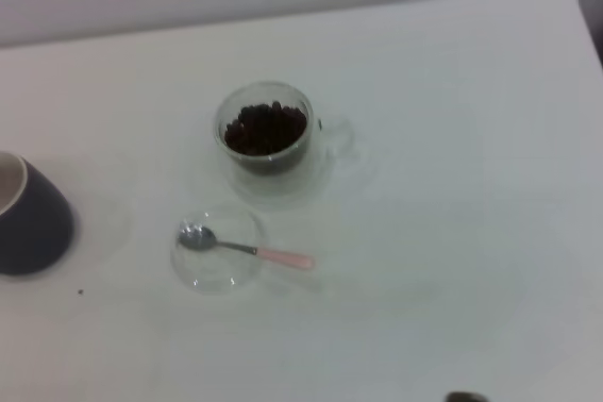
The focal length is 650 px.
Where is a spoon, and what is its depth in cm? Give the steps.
Position in the image: (197, 238)
Opposite edges: (179, 234), (312, 258)
Size in pixels = √((312 − 179)² + (258 − 234)²) = 135 px
Physical size ≈ 12.6 cm
Depth = focal length × physical size ÷ size in pixels = 650 × 12.6 ÷ 135 = 60.7 cm
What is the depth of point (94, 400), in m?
0.527
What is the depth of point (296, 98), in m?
0.575
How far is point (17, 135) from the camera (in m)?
0.668
